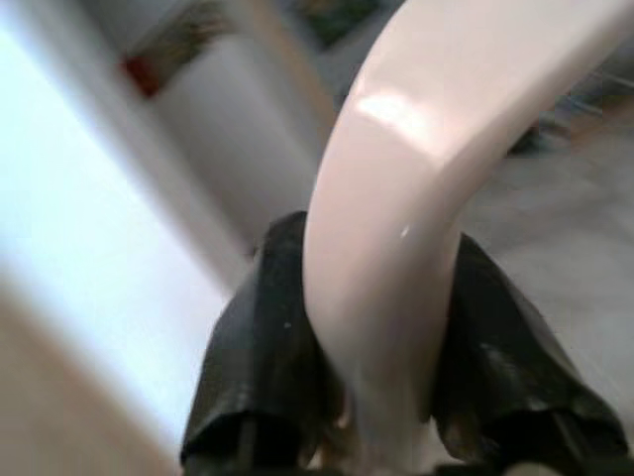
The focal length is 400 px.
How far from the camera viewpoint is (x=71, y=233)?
2.466ft

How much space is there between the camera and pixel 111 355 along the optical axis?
0.846 meters

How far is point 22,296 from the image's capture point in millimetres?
834

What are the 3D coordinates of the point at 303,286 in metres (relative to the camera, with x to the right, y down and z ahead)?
(-0.002, 0.008, 0.061)

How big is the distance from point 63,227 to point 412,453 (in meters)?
0.843

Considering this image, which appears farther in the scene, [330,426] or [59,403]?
[59,403]

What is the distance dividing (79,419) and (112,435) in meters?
0.081

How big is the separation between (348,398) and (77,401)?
40.54 inches

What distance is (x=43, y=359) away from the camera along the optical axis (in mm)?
864

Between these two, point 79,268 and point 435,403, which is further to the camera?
point 79,268

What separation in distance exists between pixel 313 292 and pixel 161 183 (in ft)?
2.532

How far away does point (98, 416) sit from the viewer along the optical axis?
2.924 feet

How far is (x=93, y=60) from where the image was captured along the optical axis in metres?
0.810

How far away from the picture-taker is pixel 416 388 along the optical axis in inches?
2.42

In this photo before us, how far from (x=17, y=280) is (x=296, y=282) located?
97.8cm

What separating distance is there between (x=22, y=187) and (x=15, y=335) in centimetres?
33.4

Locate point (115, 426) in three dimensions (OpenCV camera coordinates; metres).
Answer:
(-0.459, 0.446, 0.906)

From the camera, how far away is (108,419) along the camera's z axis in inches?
35.53

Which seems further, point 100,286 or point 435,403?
point 100,286

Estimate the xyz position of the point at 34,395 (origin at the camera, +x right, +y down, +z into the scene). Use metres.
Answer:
(-0.580, 0.337, 0.820)

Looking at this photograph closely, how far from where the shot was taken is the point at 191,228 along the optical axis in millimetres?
763
